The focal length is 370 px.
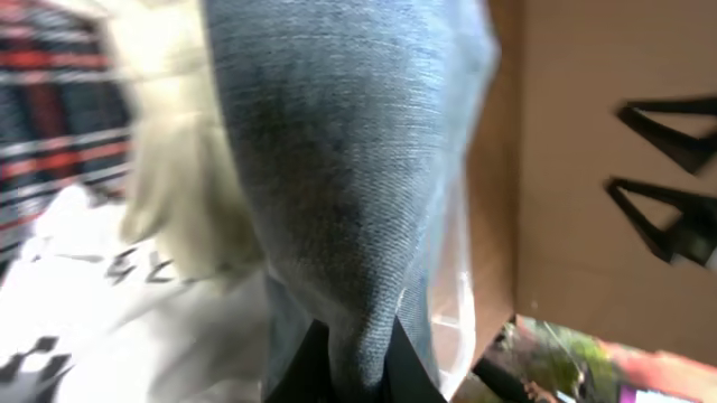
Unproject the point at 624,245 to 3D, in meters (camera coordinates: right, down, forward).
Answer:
(0.491, 0.080, 0.667)

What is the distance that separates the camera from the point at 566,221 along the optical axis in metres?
0.722

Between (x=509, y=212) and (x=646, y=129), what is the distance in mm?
445

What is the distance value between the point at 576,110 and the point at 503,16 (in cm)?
23.1

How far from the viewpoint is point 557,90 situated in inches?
26.83

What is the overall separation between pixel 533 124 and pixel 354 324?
0.757 meters

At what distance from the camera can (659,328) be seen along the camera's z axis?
669 millimetres

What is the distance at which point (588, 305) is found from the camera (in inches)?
28.87

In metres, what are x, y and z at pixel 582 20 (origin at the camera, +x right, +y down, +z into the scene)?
(0.392, -0.321, 0.635)

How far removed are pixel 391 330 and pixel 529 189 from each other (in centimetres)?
76.1

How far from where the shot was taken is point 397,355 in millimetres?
69

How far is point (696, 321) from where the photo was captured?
24.85 inches

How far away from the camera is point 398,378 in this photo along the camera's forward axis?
61 mm

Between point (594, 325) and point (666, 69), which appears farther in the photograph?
point (594, 325)

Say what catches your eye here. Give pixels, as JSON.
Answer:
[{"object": "plaid cloth", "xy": [56, 101]}, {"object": "printed white cloth", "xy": [101, 325]}, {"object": "blue jeans", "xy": [348, 168]}]

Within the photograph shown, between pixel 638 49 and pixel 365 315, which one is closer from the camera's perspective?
pixel 365 315

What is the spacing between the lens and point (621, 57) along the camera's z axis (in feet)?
2.015

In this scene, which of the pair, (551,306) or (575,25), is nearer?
(575,25)
